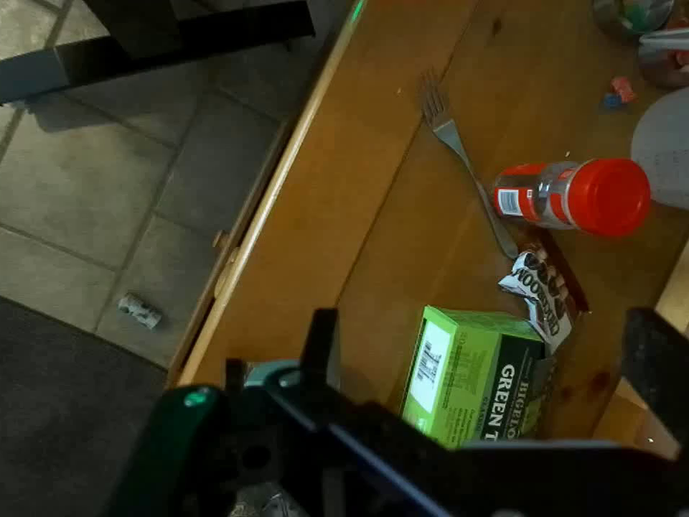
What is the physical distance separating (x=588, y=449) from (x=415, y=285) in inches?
14.83

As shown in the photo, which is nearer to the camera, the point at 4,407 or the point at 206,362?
the point at 206,362

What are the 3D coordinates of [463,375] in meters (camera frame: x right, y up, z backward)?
(0.093, -0.092, -0.405)

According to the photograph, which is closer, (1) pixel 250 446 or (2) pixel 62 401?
(1) pixel 250 446

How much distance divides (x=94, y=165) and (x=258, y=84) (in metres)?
0.414

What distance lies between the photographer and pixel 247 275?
0.432m

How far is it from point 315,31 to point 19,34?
0.621 meters

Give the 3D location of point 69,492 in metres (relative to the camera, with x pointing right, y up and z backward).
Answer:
(-0.649, -0.556, -1.298)

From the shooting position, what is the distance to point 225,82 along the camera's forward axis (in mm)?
1265

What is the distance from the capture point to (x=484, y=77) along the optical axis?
1.482 ft

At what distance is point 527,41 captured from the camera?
45.4 centimetres

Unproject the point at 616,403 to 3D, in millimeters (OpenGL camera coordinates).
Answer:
(283, -151, -527)

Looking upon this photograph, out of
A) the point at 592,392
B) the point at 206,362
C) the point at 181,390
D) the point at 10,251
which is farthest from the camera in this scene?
the point at 10,251

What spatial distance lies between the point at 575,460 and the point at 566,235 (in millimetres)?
451

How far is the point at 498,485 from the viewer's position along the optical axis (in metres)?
0.076

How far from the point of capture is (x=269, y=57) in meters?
1.274

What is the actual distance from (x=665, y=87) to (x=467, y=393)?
0.351 meters

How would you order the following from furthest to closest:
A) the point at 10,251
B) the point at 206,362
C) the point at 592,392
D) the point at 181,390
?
the point at 10,251
the point at 592,392
the point at 206,362
the point at 181,390

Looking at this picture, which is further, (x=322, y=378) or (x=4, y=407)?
(x=4, y=407)

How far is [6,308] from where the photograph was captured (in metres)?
1.234

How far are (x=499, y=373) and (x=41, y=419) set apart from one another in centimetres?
122.2

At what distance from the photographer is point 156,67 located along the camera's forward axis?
1167 millimetres

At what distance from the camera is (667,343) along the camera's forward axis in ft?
0.423
